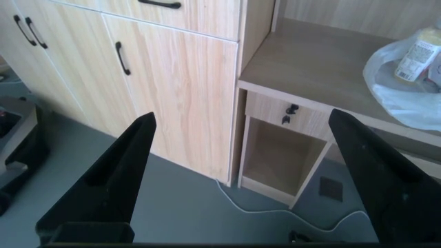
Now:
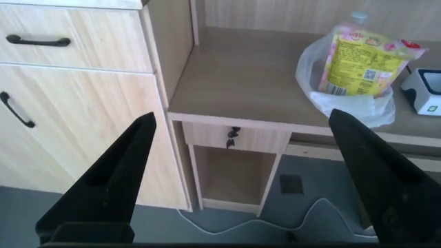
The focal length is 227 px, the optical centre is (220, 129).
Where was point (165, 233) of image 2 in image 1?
[202, 198]
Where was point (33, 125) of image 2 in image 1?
[129, 73]
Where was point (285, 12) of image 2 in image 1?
[366, 14]
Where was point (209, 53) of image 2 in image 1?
[283, 40]
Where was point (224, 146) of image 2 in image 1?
[279, 122]
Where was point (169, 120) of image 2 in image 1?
[237, 87]
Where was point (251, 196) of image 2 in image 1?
[287, 186]
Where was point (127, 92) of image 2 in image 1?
[211, 56]
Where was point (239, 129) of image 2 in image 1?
[297, 108]
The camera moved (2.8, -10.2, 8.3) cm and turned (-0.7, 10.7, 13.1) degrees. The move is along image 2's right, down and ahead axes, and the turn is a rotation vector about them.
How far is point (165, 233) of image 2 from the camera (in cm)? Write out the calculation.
Same point in image 1: (202, 198)
Lens distortion: small
Without the rotation = (202, 198) rotated by (0.7, -10.7, -13.1) degrees = (175, 204)
Disparity in y = 204 - 233 = -29 px
Pixels from centre = 204 - 129 = 75 px
Depth = (focal length * move down - pixels from centre * move ahead) / disparity = (227 * (-10.2) - 75 * 8.3) / (-29) = (-2315.4 - 622.5) / (-29) = -2937.9 / (-29) = 101.3 cm
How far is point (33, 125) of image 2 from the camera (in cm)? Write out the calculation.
Same point in image 1: (129, 73)
Lens distortion: small
Without the rotation = (129, 73) rotated by (0.7, -10.7, -13.1) degrees = (63, 94)
Disparity in y = 94 - 125 = -31 px
Pixels from centre = 94 - 129 = -35 px
Depth = (focal length * move down - pixels from centre * move ahead) / disparity = (227 * (-10.2) - (-35) * 8.3) / (-31) = (-2315.4 - (-290.5)) / (-31) = -2024.9 / (-31) = 65.3 cm
